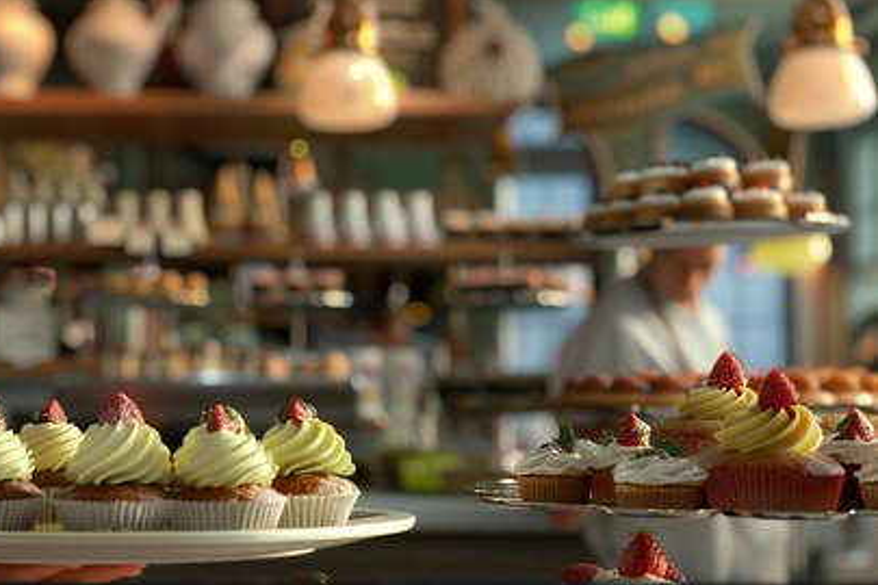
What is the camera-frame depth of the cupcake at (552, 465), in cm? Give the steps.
Edge pixels: (562, 426), (562, 504)
Actual span across the view ~ 8.2 cm
Apparent span = 504 - 426 = 78 px
Focal length ~ 1920 px
Distance = focal length * actual span / apparent span = 1920 * 8.2 / 78 = 201.8 cm
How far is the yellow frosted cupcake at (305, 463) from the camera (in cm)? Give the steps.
Edge pixels: (296, 397), (324, 527)
Actual span across the view ~ 12.1 cm
Apparent span = sqrt((324 - 296)**2 + (527 - 397)**2) = 133 px
Distance = focal length * actual span / apparent span = 1920 * 12.1 / 133 = 174.7 cm
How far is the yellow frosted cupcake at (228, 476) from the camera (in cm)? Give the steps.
Edge pixels: (223, 404), (223, 530)
Actual span across the view ~ 10.5 cm
Apparent span = 530 - 404 = 126 px
Distance = focal length * actual span / apparent span = 1920 * 10.5 / 126 = 160.0 cm
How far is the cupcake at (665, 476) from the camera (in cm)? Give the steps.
Edge pixels: (612, 477), (706, 479)
Actual span across the view ~ 8.8 cm
Apparent span = sqrt((706 - 612)**2 + (479 - 477)**2) = 94 px
Distance = focal length * actual span / apparent span = 1920 * 8.8 / 94 = 179.7 cm
